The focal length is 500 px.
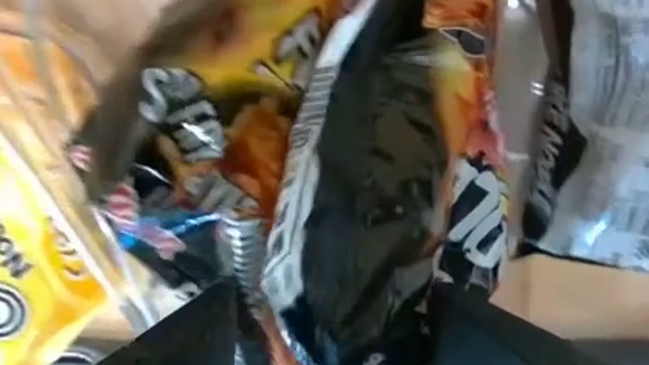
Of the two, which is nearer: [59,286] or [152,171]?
[152,171]

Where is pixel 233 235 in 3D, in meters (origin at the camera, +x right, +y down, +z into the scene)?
(-0.018, 0.010, 0.098)

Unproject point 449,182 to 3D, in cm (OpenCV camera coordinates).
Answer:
(2.5, 0.0, 10.3)

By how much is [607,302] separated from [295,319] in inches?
8.01

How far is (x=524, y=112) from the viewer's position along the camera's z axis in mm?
185

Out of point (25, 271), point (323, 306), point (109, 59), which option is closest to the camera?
point (323, 306)

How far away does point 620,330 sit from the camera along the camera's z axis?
0.812 feet

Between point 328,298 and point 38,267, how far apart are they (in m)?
0.130

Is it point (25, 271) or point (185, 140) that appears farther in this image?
point (25, 271)

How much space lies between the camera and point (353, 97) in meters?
0.098

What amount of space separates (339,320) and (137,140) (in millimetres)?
51

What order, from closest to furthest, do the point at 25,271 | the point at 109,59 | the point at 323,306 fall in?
the point at 323,306
the point at 25,271
the point at 109,59

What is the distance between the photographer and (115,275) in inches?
7.25

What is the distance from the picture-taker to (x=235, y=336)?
95mm

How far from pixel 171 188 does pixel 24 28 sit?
0.122 m

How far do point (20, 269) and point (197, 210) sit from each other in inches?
4.48

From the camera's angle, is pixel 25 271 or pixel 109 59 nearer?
pixel 25 271

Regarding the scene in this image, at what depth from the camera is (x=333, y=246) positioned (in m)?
0.091

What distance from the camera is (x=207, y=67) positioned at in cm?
9.9

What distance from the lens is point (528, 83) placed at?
0.178m

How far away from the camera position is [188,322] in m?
0.081

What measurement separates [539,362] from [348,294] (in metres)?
0.033

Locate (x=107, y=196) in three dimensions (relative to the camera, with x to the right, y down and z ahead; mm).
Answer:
(-43, 3, 96)
